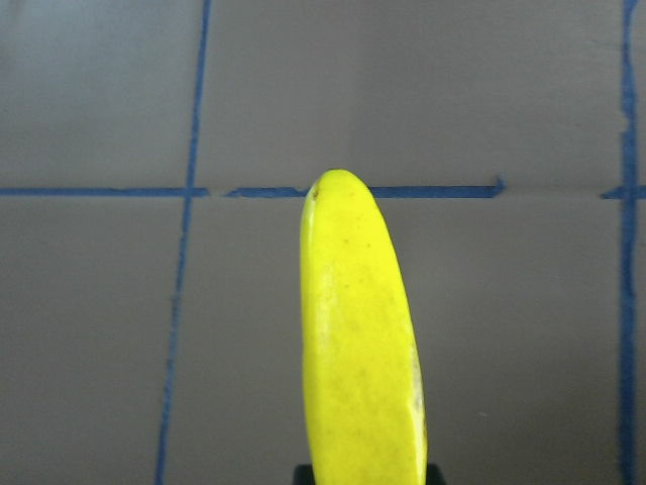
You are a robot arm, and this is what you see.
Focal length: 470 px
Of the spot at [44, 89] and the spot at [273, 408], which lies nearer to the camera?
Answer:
the spot at [273, 408]
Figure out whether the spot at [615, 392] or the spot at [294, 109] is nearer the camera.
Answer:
the spot at [615, 392]
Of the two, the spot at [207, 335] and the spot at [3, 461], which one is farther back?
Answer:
the spot at [3, 461]
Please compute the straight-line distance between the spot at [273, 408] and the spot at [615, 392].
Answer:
274 mm
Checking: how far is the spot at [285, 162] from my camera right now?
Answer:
454 mm
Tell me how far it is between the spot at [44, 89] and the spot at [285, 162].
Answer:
380 mm
